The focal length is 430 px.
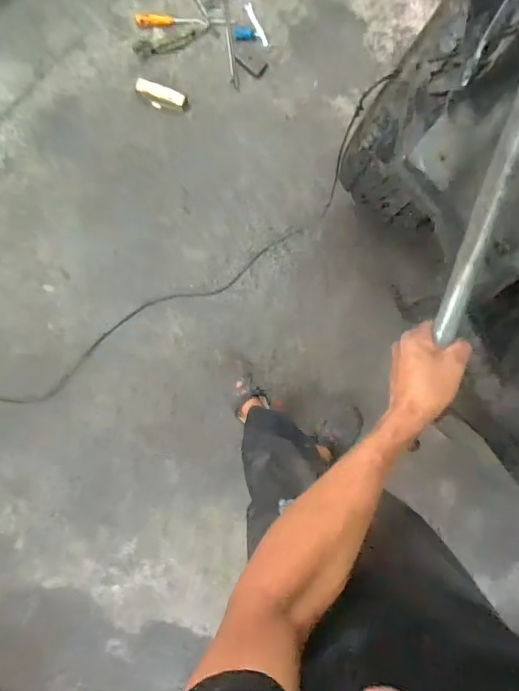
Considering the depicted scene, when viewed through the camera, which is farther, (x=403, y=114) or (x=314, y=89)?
(x=314, y=89)

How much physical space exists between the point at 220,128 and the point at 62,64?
0.527 m

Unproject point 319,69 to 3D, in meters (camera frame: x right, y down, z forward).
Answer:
(0.181, -0.833, 1.282)

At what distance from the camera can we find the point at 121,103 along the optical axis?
1306 millimetres

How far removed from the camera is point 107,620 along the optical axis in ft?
4.319

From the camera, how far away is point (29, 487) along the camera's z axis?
1245 millimetres

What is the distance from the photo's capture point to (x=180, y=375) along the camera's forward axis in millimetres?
1285

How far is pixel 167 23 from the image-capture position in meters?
1.279

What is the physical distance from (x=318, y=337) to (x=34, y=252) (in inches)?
34.89

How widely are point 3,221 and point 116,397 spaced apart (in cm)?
61.1

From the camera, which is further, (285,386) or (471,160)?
(285,386)

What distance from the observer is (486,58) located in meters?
0.426

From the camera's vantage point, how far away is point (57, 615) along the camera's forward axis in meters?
1.318

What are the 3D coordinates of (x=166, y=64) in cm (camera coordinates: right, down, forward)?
(-28.3, -85.7, 129.6)

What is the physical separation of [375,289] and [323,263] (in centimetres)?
17.2

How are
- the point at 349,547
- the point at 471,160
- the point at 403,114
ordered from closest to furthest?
the point at 349,547 → the point at 471,160 → the point at 403,114

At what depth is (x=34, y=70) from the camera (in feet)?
4.337

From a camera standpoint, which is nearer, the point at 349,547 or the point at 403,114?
the point at 349,547

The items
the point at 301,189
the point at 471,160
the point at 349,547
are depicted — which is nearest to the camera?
the point at 349,547

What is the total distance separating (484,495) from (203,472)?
0.885 meters

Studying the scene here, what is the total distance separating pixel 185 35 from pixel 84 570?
1649mm

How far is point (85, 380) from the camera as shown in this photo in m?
1.288

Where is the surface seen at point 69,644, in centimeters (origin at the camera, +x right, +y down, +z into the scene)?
(-58.7, 92.3, 131.1)
